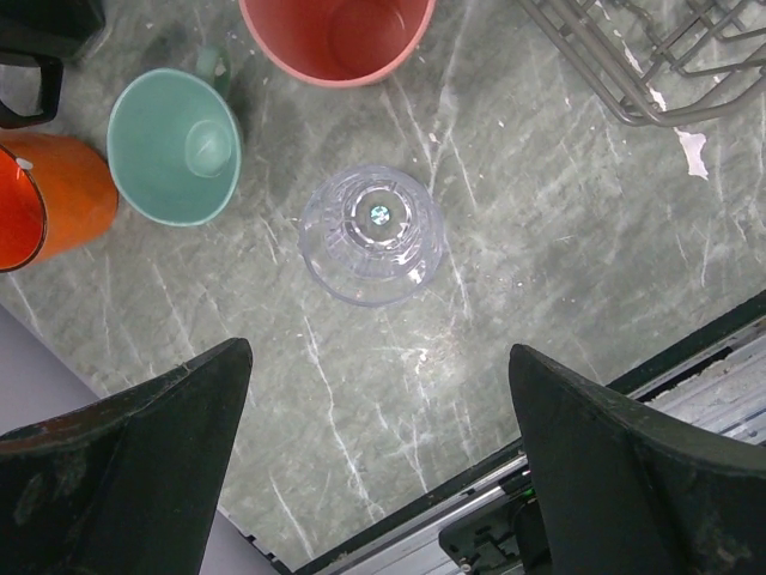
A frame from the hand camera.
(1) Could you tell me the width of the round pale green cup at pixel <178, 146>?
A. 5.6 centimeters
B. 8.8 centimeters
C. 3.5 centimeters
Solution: B
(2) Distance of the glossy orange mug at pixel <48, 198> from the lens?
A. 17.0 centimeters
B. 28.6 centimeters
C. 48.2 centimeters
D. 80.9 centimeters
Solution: B
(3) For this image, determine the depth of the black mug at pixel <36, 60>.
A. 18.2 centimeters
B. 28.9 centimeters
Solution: B
